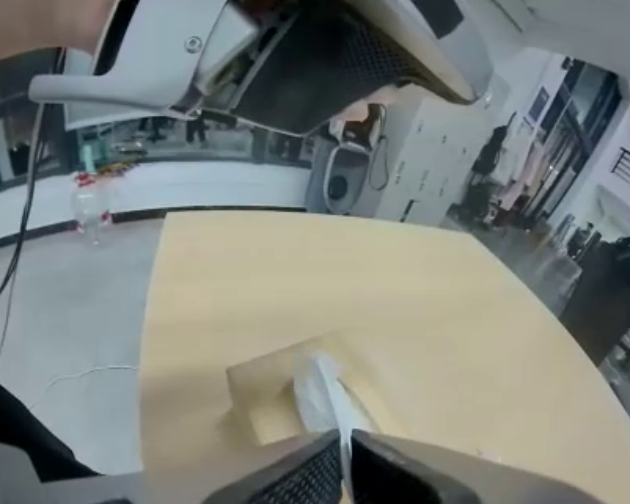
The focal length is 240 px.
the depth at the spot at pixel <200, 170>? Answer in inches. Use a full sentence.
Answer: Along the camera's viewing axis, the spot at pixel <200, 170> is 81.4 inches out.
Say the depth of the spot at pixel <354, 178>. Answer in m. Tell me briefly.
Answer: The spot at pixel <354, 178> sits 1.888 metres from the camera.
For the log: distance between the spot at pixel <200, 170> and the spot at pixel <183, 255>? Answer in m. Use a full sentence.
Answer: The Euclidean distance from the spot at pixel <200, 170> to the spot at pixel <183, 255> measures 1.958 metres.
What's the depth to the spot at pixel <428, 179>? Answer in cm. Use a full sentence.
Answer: Measured from the camera, the spot at pixel <428, 179> is 201.3 centimetres away.
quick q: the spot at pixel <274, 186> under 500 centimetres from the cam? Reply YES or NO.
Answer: YES
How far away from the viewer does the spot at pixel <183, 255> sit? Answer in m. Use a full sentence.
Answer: The spot at pixel <183, 255> lies at roughly 0.421 metres from the camera.
